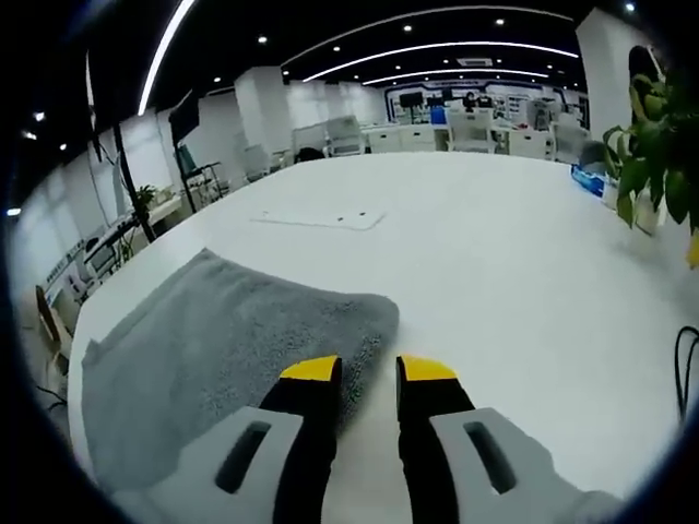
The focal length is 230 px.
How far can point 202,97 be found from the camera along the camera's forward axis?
3.164 m

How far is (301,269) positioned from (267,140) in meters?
4.239

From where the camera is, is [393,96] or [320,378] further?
[393,96]

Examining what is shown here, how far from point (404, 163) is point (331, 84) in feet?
21.749

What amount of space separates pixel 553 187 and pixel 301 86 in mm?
6239

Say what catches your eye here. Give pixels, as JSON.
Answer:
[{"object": "green plant", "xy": [650, 142]}]

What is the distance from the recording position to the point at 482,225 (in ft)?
0.865

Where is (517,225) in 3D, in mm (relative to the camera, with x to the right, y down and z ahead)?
(201, -37, 250)

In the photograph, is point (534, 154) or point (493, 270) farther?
point (534, 154)

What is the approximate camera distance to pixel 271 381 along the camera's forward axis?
13.5cm

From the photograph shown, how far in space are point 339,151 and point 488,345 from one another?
2.890 metres

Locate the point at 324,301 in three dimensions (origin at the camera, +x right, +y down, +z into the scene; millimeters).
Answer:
(-31, 41, 193)

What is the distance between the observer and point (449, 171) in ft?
1.613

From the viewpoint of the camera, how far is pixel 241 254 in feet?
1.021

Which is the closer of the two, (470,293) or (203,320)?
(470,293)

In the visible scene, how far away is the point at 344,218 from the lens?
0.348 m

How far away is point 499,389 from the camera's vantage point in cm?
10.3

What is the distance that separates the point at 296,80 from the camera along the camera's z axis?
175.35 inches
